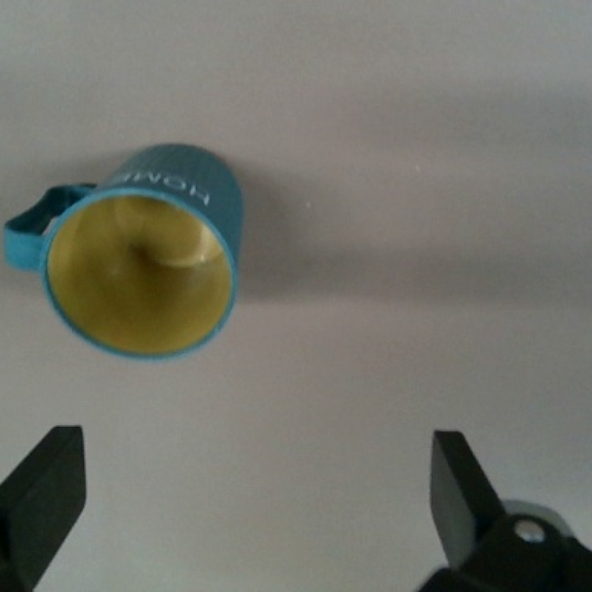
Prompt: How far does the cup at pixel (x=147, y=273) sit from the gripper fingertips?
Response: 19.6 centimeters

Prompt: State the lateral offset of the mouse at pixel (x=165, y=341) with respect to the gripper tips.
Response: No mouse in view, so I can't say.

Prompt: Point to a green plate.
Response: I'd need a view that shows the green plate, and this one doesn't.

